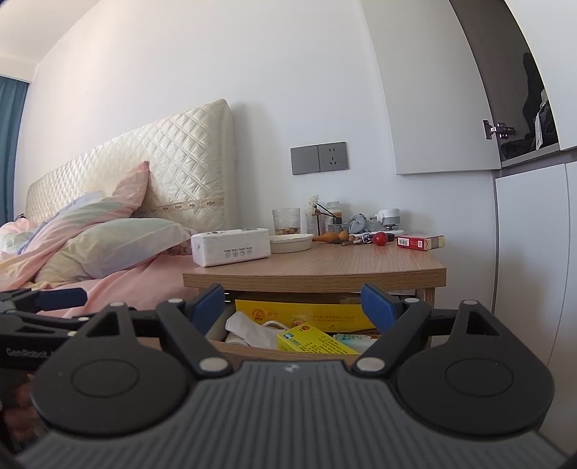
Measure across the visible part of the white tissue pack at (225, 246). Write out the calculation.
Physical span ≈ 14.9 cm
Endpoints: (192, 251), (269, 241)
Apparent span = √((269 − 192)² + (251 − 241)²) = 78 px
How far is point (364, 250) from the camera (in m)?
0.493
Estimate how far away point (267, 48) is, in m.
0.809
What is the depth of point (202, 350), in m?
0.062
